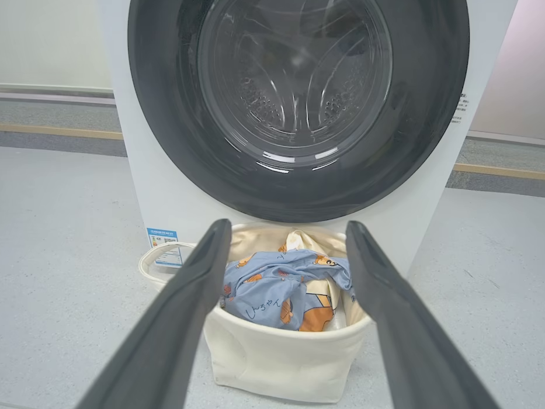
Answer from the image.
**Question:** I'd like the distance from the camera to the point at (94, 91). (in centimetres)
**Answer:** 147.7 centimetres

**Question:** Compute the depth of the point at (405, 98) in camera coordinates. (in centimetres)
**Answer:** 41.3 centimetres

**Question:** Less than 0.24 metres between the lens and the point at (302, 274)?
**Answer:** no

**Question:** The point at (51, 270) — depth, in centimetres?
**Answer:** 78.7 centimetres

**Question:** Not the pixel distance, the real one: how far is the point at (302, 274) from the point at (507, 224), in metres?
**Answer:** 0.963 metres

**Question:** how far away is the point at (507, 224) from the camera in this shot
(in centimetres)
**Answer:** 99.6 centimetres

